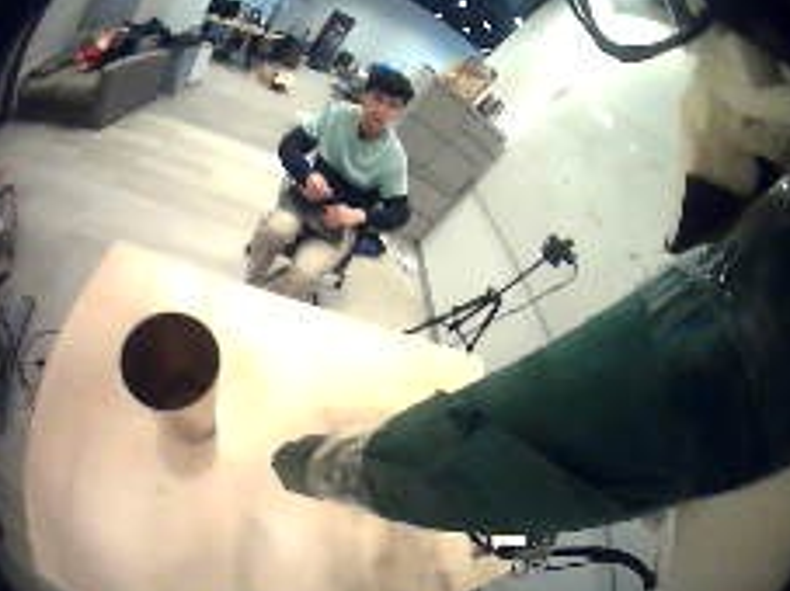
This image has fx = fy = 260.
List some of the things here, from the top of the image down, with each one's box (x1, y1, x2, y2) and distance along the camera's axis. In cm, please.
1. gray cabinet: [397, 80, 505, 240]; 181.9 cm
2. black tripod: [404, 236, 574, 351]; 115.9 cm
3. brown cup: [122, 313, 219, 442]; 25.7 cm

